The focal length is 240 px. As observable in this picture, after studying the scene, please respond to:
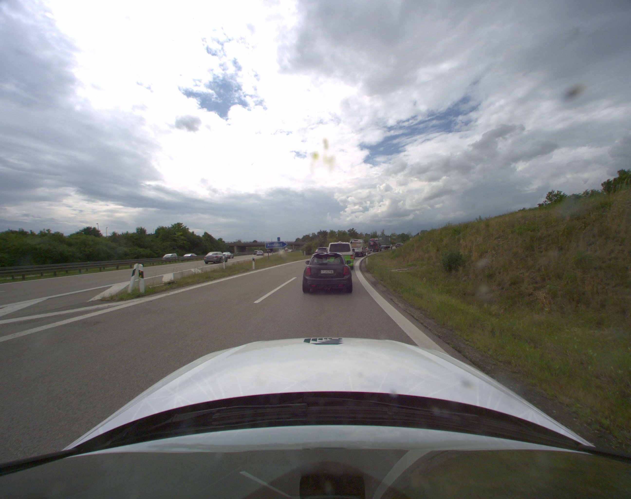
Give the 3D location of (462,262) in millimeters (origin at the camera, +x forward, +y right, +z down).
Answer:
(12051, 7255, 707)

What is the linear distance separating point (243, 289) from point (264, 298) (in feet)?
6.86

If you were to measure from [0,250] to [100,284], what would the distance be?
38.9 meters

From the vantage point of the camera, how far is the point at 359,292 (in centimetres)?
812

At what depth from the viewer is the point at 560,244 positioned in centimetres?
786

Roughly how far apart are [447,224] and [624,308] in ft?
55.4

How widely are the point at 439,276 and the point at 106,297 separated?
12769 millimetres

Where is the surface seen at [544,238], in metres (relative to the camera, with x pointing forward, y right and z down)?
(9.04, 8.60, -0.37)

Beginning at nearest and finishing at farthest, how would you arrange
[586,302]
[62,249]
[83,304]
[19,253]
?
1. [586,302]
2. [83,304]
3. [19,253]
4. [62,249]

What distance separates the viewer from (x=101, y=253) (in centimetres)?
4460

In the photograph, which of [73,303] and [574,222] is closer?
[73,303]

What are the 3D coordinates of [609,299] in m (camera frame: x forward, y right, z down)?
(5.15, 6.33, 1.10)

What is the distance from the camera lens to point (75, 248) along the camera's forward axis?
42374 mm

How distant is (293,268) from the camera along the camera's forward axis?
725 inches

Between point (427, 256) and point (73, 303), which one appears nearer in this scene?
point (73, 303)

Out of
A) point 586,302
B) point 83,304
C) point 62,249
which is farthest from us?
point 62,249

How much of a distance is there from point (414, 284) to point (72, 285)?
16.2 m

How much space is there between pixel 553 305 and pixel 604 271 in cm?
148

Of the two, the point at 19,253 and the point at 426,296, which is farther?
the point at 19,253

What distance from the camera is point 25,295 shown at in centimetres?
898

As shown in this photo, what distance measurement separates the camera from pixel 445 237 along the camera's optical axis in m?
18.2

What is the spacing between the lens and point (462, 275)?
35.6 feet

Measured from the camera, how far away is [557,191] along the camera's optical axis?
2065 inches
